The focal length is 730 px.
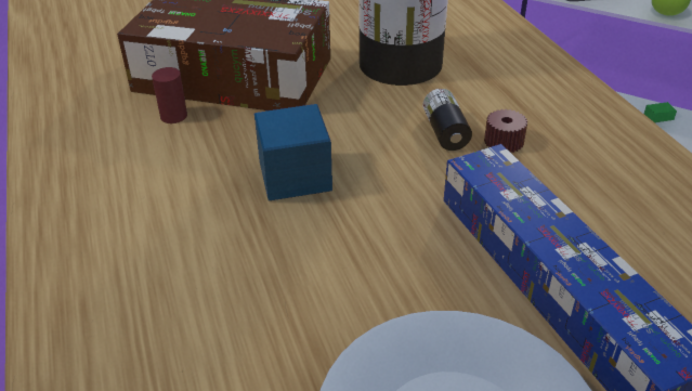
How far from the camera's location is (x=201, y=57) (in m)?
0.597

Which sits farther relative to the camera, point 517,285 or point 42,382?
point 517,285

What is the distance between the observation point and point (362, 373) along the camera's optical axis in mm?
399

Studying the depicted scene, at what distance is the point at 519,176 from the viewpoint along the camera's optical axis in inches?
19.10

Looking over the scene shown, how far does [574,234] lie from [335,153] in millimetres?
200

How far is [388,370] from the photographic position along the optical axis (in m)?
0.404

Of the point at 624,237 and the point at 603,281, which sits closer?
the point at 603,281

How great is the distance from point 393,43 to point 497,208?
0.214m

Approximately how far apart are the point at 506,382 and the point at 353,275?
118 millimetres

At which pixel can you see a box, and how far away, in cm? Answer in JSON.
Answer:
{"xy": [230, 47], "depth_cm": 58.3}

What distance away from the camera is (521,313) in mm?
446

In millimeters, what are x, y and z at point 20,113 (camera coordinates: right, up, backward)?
(-283, 71, -620)

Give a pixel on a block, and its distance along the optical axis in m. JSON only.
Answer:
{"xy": [294, 152], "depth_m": 0.503}

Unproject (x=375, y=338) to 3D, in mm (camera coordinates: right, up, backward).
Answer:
(16, -80, -412)

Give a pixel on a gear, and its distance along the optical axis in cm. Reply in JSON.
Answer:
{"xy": [506, 129], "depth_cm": 55.5}

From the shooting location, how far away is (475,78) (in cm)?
64.9

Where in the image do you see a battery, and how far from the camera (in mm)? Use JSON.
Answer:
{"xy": [447, 119], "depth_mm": 558}

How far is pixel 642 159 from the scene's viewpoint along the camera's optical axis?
0.558m

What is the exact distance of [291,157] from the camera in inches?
19.89

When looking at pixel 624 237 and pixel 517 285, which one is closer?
pixel 517 285

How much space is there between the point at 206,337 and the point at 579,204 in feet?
0.896
